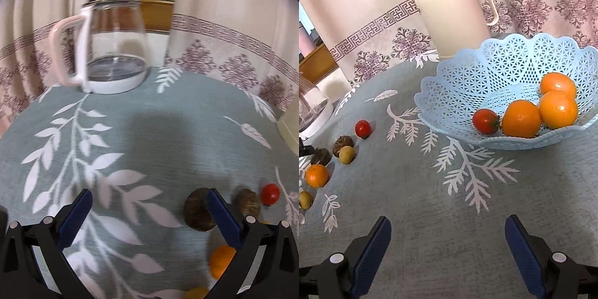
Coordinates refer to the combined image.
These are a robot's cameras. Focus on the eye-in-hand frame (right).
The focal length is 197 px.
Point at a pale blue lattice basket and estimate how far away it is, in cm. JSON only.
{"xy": [481, 62], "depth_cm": 25.1}
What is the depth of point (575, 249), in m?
0.097
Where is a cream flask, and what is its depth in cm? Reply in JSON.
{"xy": [453, 4], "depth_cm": 26.0}
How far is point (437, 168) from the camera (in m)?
0.196
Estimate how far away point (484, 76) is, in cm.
25.3
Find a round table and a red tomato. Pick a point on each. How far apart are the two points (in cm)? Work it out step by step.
Round table: pixel (545, 212), depth ~ 12.5 cm
Red tomato: pixel (485, 121), depth ~ 18.6 cm
Difference in the image plane ~ 8.3 cm
Depth difference = 18.6 - 12.5 = 6.1 cm
Distance = sqrt(difference in the image plane**2 + depth difference**2) = sqrt(8.3**2 + 6.1**2) = 10.3 cm
